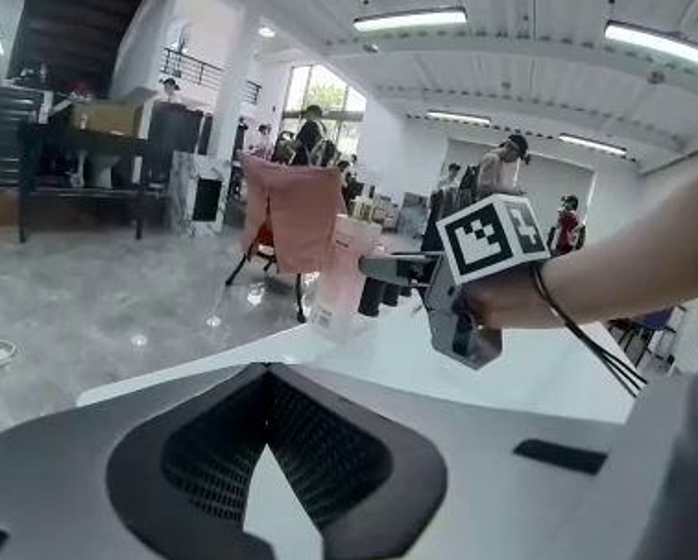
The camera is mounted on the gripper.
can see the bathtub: False.
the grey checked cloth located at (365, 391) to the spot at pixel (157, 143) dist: Not in frame.
